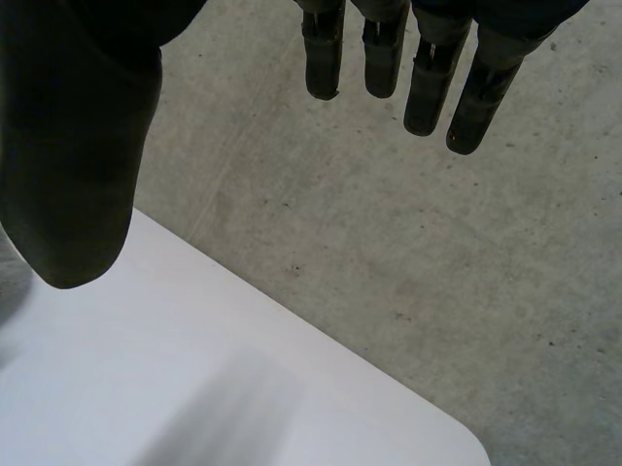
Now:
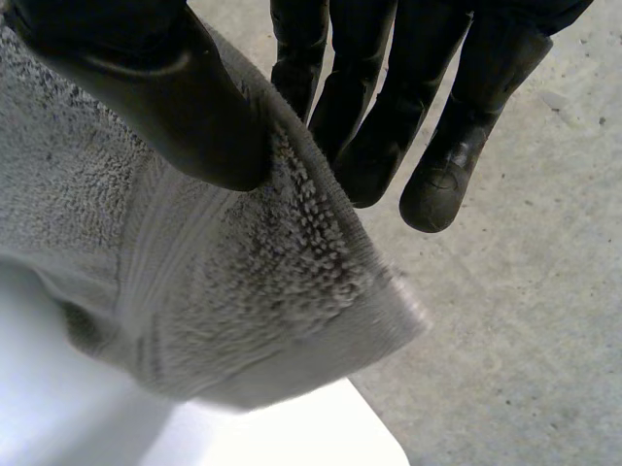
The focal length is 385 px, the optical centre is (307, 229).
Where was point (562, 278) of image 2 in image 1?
[563, 207]
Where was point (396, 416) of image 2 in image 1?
[448, 395]
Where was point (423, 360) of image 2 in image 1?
[457, 331]
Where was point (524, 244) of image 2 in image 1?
[518, 185]
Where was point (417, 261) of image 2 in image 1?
[422, 234]
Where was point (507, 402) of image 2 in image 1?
[550, 343]
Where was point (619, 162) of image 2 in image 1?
[581, 81]
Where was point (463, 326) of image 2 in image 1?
[485, 285]
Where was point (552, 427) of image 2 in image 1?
[599, 353]
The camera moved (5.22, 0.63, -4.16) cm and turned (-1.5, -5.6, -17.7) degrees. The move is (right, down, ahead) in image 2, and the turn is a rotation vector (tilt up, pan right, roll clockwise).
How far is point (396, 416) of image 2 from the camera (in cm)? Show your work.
In image 1: (448, 395)
Lens distortion: small
Corrected for the turn = (448, 395) rotated by (1.5, 5.6, 17.7) degrees = (432, 430)
Parallax in x = 432 - 396 = 36 px
Pixels from centre = 432 - 307 = 125 px
Depth = (focal length * move right - pixels from centre * move ahead) / parallax = (385 * 5.22 - 125 * (-4.16)) / 36 = (2009.7 - (-520)) / 36 = 2529.7 / 36 = 70.3 cm
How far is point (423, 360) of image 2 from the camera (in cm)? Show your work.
In image 1: (457, 331)
Lens distortion: small
Corrected for the turn = (457, 331) rotated by (1.5, 5.6, 17.7) degrees = (462, 372)
Parallax in x = 462 - 423 = 39 px
Pixels from centre = 462 - 307 = 155 px
Depth = (focal length * move right - pixels from centre * move ahead) / parallax = (385 * 5.22 - 155 * (-4.16)) / 39 = (2009.7 - (-644.8)) / 39 = 2654.5 / 39 = 68.1 cm
